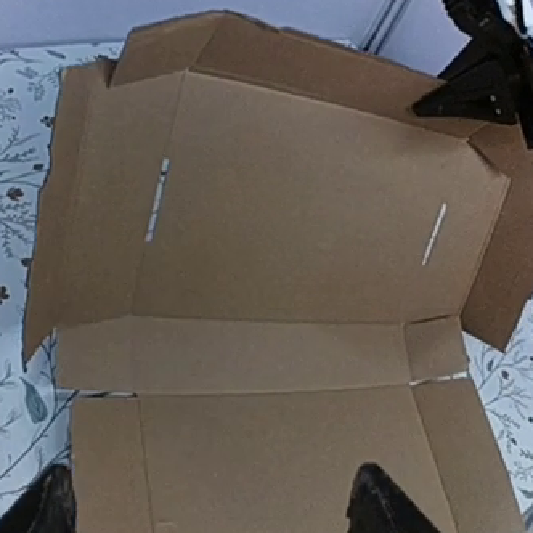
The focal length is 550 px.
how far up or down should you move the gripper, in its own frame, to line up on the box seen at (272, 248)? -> down: 0.111 m
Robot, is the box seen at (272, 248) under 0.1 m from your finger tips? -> nope
